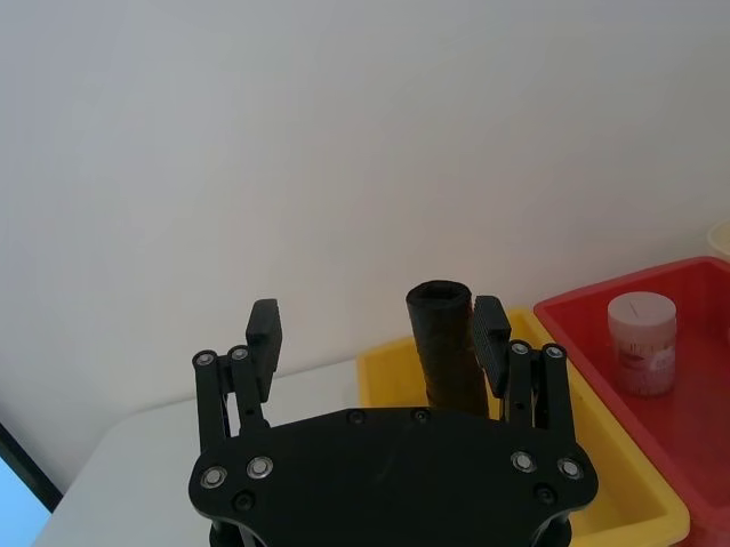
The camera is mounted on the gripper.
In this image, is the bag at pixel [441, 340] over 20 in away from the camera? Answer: No.
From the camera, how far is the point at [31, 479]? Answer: 54.8 cm.
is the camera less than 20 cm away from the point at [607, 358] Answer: No.
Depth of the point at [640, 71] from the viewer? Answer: 45.0 cm.
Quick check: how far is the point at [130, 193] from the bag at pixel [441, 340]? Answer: 33.4 cm.
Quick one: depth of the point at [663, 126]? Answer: 47.8 cm.
